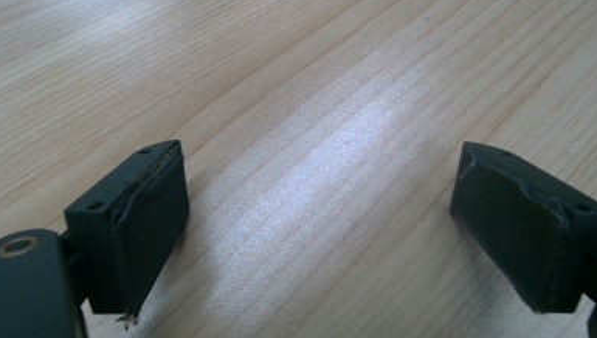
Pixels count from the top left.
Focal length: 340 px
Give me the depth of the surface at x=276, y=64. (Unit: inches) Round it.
5 in
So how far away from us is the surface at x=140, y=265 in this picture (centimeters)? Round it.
7 cm
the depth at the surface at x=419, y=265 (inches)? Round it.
4 in
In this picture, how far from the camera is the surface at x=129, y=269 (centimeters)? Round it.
7 cm
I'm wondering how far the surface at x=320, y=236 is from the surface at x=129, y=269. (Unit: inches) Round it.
2 in
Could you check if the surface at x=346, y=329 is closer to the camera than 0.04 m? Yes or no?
no
